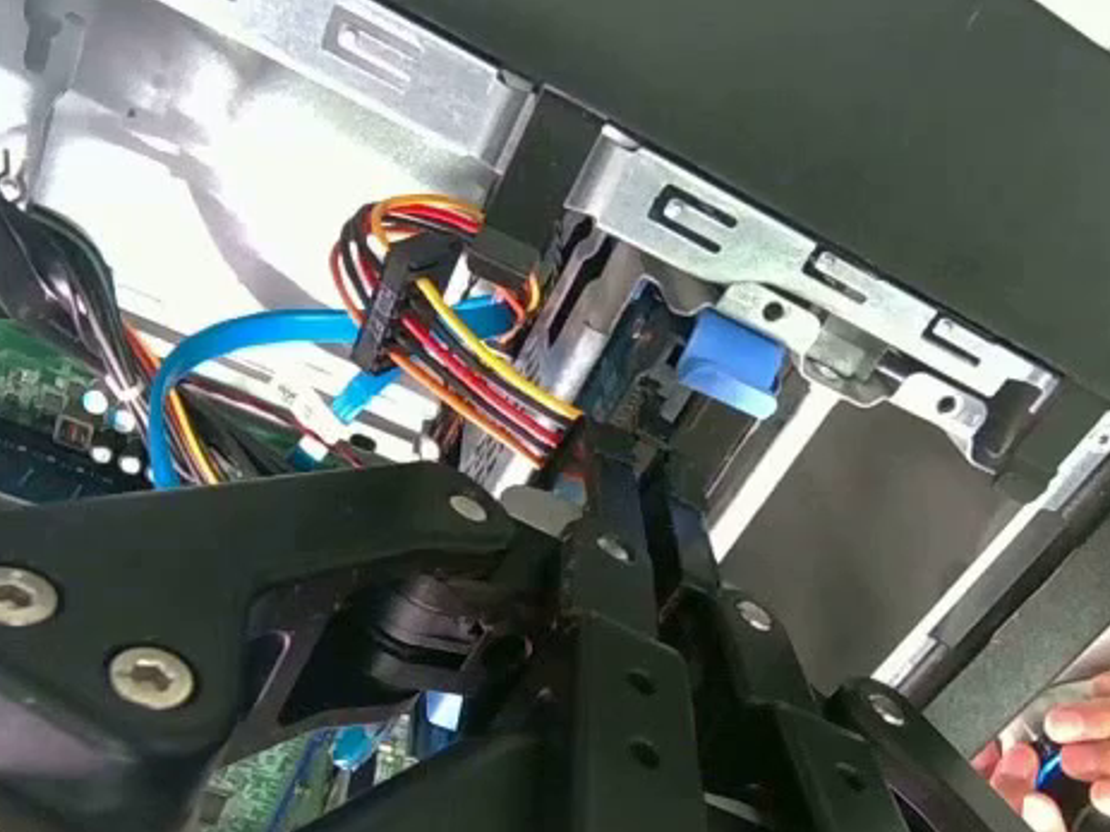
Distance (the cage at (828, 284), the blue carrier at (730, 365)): 2cm
